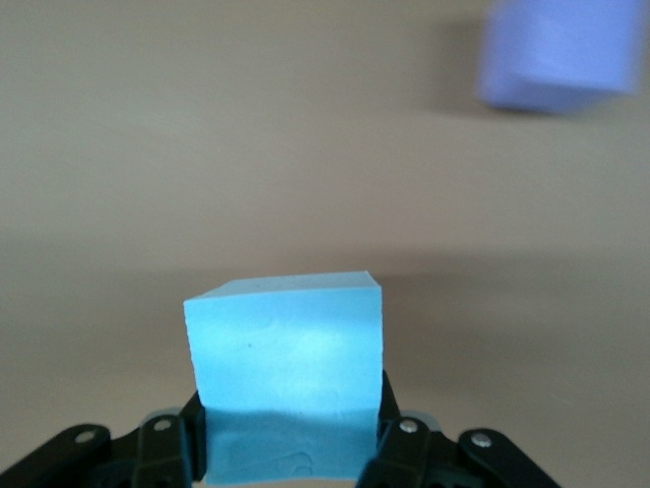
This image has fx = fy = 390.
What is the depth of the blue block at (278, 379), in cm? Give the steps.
True size ~ 5.7 cm
Edge pixels: (197, 385), (380, 373)
Size in the image = sqrt((380 - 197)**2 + (385 - 373)**2) = 183 px
Distance from the camera = focal length * true size / size in the image = 390 * 5.7 / 183 = 12.1 cm
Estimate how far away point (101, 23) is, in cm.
27.0
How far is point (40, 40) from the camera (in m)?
0.271
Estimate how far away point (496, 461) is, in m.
0.098
